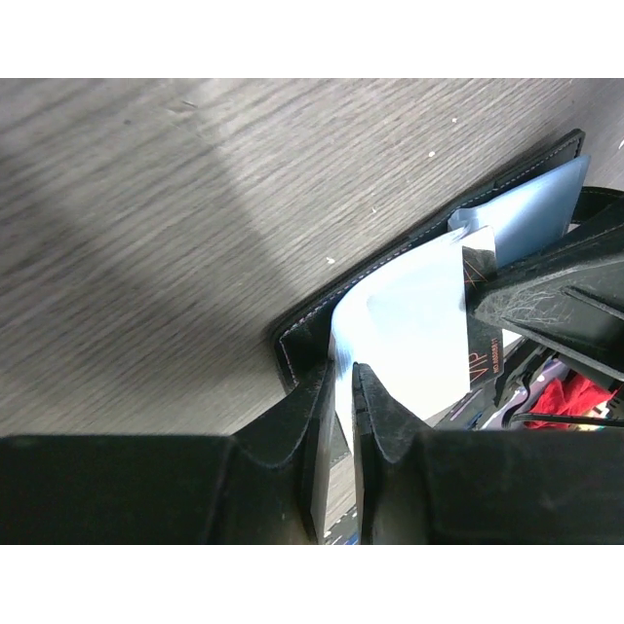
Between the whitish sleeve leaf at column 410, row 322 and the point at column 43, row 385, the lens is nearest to the point at column 43, row 385.
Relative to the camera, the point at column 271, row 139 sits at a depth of 8.8 centimetres.
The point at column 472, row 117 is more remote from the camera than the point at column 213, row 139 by 4.5 centimetres.
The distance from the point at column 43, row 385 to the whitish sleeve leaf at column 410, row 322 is 11.8 centimetres.
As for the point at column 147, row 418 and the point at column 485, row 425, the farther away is the point at column 485, row 425.
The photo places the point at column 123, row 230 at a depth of 8.0 centimetres.
